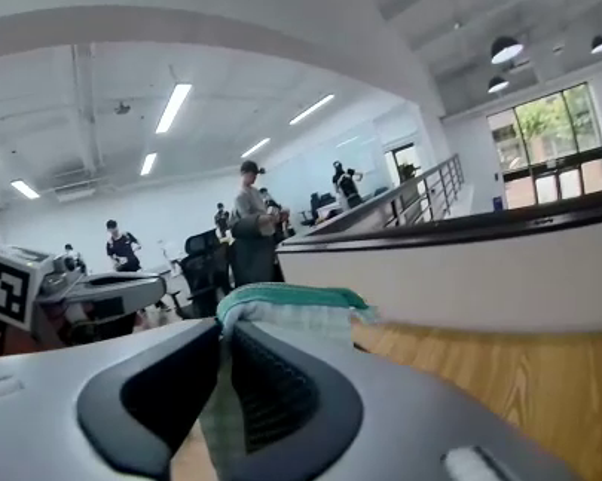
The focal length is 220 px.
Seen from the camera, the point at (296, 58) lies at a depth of 1.4 meters.
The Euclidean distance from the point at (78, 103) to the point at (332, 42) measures 3.3 meters.
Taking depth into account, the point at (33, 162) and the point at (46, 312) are 5.2 meters apart.
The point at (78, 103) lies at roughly 1.7 meters from the camera.
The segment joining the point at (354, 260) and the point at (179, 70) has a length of 3.6 meters.
